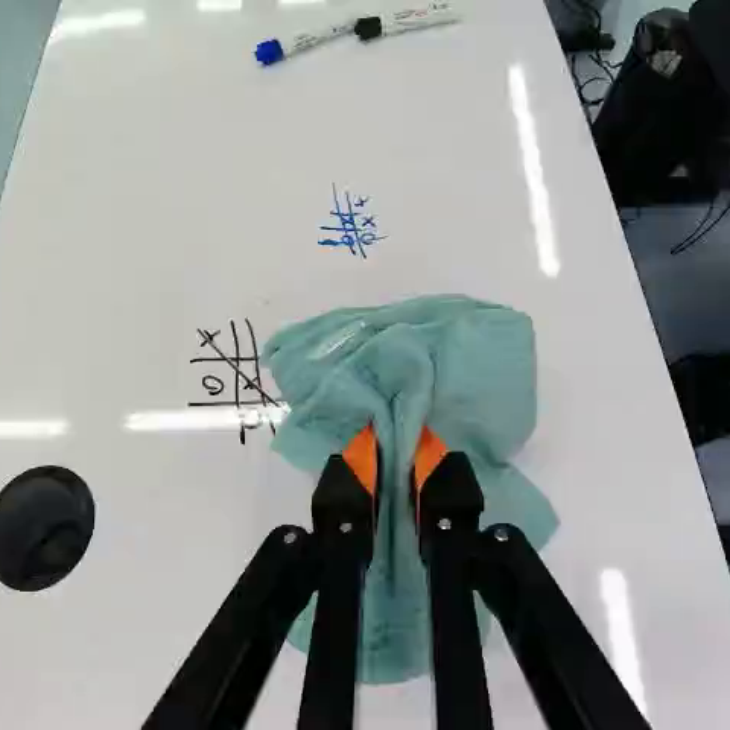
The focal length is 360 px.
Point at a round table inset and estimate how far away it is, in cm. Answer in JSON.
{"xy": [37, 526], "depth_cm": 27.1}
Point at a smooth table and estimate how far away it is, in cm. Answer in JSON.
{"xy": [120, 244], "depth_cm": 33.8}
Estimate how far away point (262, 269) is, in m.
0.328
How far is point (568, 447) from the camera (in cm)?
28.3
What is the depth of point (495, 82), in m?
0.384
